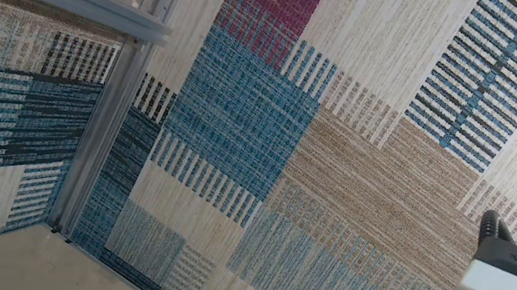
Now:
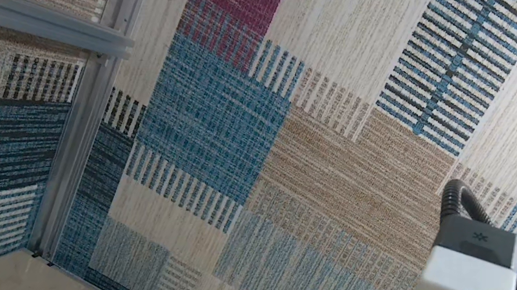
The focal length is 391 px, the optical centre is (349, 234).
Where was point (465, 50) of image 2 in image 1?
[499, 68]
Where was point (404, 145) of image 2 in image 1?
[429, 157]
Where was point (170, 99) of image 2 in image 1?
[200, 89]
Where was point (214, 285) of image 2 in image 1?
[227, 278]
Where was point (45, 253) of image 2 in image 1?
[64, 230]
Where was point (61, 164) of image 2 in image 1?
[87, 144]
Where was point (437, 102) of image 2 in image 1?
[467, 117]
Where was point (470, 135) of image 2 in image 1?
[497, 153]
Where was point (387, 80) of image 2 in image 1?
[418, 90]
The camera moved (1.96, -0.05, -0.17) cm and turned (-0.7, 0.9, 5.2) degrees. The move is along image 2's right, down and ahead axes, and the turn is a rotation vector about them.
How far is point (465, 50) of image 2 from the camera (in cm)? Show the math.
Match in image 1: (499, 68)
Lens distortion: small, but non-square pixels can throw off triangulation
Depth by eye ≈ 60.2 cm
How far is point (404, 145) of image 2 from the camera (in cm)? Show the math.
Match in image 1: (429, 157)
Lens distortion: small, but non-square pixels can throw off triangulation
Depth by eye ≈ 64.6 cm
